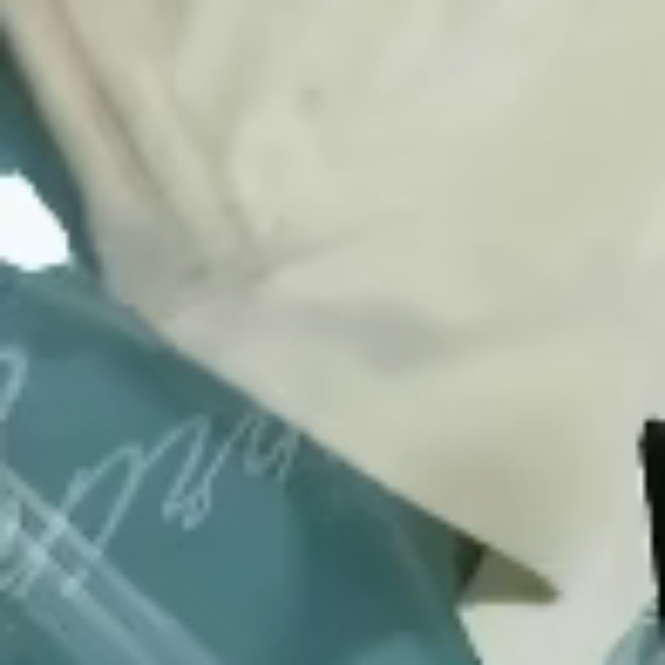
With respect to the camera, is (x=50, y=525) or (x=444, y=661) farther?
(x=444, y=661)

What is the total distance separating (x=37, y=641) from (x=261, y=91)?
80 mm

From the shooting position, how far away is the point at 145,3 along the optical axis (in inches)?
7.04

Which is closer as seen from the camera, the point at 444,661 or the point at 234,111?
the point at 234,111

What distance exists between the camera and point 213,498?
0.762 ft

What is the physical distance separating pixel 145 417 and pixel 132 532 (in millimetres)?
19

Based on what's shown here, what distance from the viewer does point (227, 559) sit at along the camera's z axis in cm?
24.2

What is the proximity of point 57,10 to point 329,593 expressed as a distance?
0.126m

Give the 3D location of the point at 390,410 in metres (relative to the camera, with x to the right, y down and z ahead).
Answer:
(0.009, 0.012, 0.249)

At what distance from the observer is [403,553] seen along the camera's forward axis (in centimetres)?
27.9

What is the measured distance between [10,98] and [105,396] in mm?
47

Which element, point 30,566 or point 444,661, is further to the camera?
point 444,661

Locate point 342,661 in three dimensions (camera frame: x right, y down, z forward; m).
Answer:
(0.002, 0.056, 0.282)

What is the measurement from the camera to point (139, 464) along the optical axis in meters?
0.217

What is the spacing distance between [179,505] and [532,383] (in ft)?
0.235

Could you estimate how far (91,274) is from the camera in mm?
194

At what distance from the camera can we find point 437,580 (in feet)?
0.960

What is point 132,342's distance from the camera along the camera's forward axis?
0.673ft

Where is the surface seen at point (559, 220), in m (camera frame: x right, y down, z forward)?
(0.036, -0.018, 0.257)

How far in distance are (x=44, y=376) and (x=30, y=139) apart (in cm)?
3.2

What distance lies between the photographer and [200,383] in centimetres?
21.8
